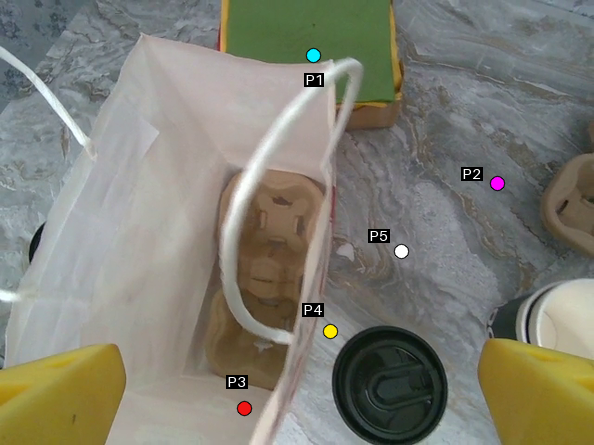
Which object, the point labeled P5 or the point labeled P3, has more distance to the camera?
The point labeled P5 lies farther out.
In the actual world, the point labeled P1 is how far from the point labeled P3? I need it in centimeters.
Close to 37.8 cm.
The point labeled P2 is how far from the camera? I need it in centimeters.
About 42.8 cm.
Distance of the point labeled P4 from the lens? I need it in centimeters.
40.1 cm from the camera.
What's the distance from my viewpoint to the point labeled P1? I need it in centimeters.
Roughly 42.7 cm from the viewpoint.
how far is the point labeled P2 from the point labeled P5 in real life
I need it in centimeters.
Roughly 14.4 cm.
